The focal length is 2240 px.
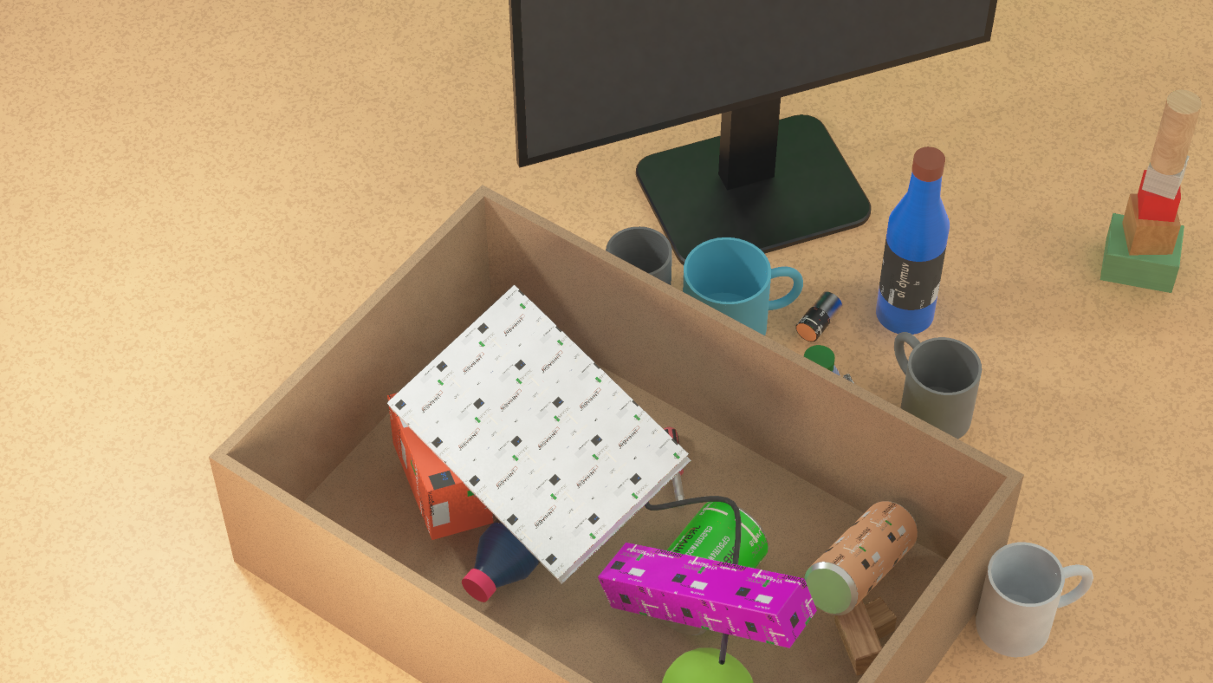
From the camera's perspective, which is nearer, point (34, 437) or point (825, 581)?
point (825, 581)

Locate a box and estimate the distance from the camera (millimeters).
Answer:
(708, 594), 1914 millimeters

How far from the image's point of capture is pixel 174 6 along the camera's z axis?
2599 millimetres

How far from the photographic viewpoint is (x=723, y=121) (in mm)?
2348

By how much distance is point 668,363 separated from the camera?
218.4 centimetres

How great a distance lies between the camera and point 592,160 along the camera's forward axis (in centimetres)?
244.4

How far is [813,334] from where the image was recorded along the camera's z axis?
2273 mm

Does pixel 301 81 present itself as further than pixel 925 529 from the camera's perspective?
Yes

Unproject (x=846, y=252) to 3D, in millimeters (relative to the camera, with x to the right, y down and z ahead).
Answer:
(253, -93, 2361)

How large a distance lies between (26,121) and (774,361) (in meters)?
0.94

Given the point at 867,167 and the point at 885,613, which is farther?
the point at 867,167

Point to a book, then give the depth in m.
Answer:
(539, 433), 2.027 m

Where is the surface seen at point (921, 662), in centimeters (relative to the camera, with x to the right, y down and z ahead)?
(27.8, 28.3, 197.9)

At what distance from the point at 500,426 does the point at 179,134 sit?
25.57 inches

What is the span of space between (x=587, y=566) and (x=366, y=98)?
26.38 inches

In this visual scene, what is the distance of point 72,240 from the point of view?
2375mm

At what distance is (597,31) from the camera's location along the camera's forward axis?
7.014 feet

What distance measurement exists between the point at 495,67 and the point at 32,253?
1.815 feet

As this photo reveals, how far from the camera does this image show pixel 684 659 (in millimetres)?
1968
